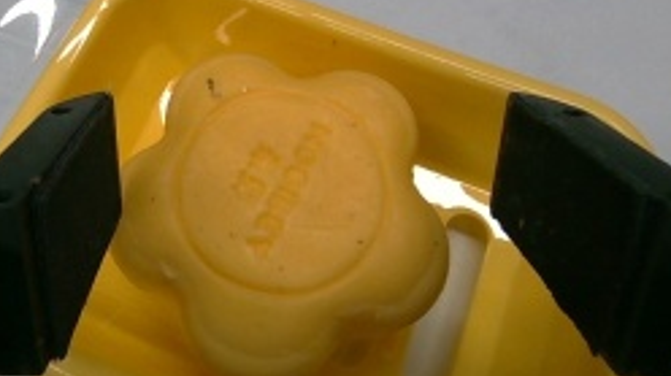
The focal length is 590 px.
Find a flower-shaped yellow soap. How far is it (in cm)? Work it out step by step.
Position in the image: (282, 225)
Opposite edges: (200, 65), (345, 340)
Size in pixels = √((345 - 200)² + (340 - 65)²) = 311 px
Real size ≈ 5.7 cm
Depth = focal length · real size / size in pixels = 590 · 5.7 / 311 = 10.8 cm
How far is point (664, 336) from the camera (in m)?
0.069
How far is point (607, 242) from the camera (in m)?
0.072
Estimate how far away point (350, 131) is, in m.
0.109
